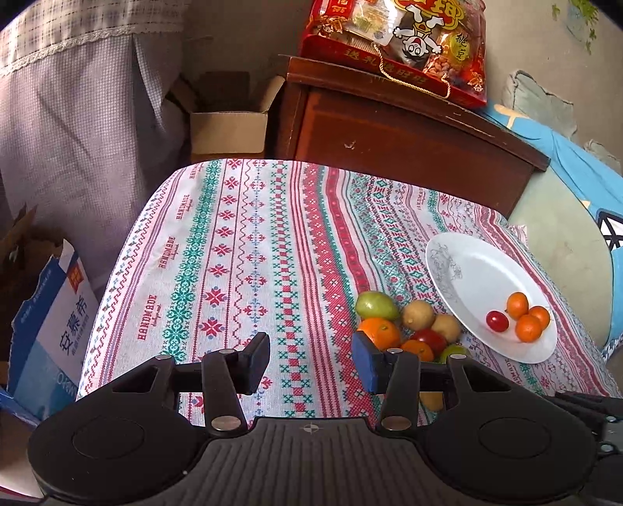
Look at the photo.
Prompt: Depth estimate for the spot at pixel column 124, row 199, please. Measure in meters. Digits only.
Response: 0.356

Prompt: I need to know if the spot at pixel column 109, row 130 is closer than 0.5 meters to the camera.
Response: yes

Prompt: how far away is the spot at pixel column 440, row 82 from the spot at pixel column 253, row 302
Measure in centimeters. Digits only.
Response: 54.3

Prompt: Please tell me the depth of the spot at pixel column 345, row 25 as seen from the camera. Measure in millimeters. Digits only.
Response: 382

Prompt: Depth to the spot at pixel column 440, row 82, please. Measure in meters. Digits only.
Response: 0.447

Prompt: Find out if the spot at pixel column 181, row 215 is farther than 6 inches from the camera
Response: yes

